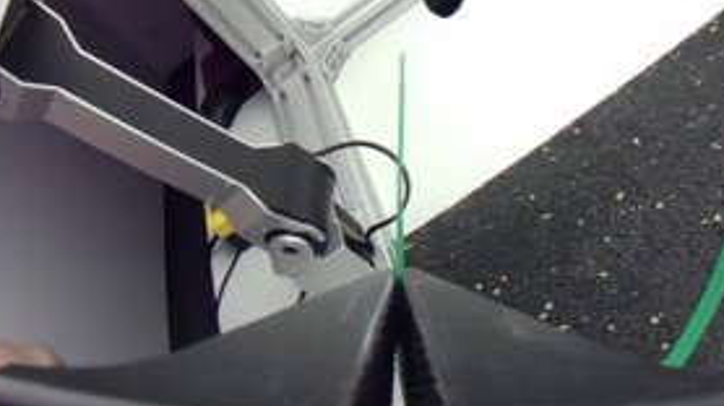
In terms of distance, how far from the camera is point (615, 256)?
42.6 cm

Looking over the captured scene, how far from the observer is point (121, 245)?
5.684ft

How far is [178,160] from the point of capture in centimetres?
42.9

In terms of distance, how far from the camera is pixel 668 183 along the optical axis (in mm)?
425

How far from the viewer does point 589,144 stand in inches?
19.24

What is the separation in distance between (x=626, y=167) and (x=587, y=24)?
204mm

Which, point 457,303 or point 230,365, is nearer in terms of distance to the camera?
point 230,365

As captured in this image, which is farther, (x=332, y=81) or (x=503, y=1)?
(x=332, y=81)

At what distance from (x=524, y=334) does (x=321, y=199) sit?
0.41m

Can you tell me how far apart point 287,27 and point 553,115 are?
388mm

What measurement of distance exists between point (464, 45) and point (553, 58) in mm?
128

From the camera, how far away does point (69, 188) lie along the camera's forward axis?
165.4cm

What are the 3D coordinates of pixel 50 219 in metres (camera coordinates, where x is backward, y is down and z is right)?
(-1.520, 0.071, -0.882)

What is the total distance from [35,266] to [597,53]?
141.6 cm

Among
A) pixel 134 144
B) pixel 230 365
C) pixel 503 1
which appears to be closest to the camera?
pixel 230 365

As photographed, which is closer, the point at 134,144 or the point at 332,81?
the point at 134,144

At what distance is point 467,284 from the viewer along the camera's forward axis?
0.49 m

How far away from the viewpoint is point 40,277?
4.555ft

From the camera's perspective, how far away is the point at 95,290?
154.4 cm

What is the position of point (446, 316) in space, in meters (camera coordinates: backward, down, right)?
(-0.078, 0.015, 0.011)

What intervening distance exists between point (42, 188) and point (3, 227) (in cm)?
22.5

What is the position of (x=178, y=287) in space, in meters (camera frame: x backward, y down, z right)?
(-1.795, 0.275, -0.576)

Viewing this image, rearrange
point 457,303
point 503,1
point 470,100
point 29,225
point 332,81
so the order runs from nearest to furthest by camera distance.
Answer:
point 457,303 → point 470,100 → point 503,1 → point 332,81 → point 29,225
